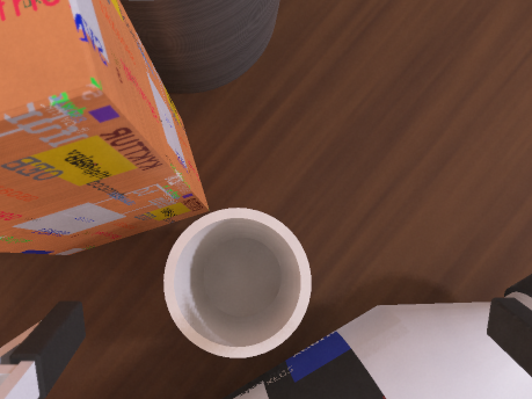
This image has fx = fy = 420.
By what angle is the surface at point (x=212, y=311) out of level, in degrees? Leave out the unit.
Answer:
83
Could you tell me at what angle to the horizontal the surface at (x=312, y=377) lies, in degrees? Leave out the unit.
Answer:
60
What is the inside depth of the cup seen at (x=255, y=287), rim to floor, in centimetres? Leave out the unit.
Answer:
4.9
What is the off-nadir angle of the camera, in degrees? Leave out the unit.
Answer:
9
